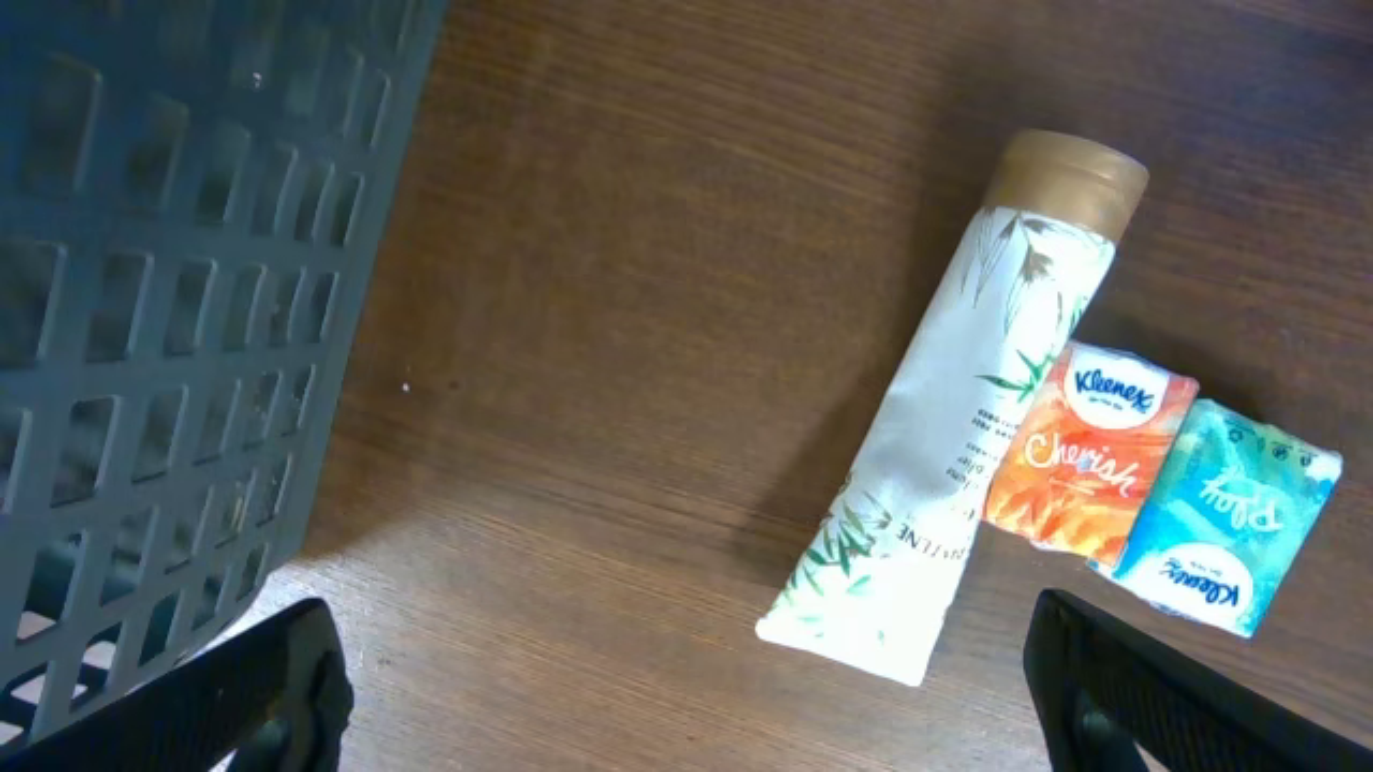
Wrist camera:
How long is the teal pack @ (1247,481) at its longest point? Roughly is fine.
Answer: about 8 cm
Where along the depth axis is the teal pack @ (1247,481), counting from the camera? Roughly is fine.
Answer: about 25 cm
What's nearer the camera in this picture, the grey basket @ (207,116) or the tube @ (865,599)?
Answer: the grey basket
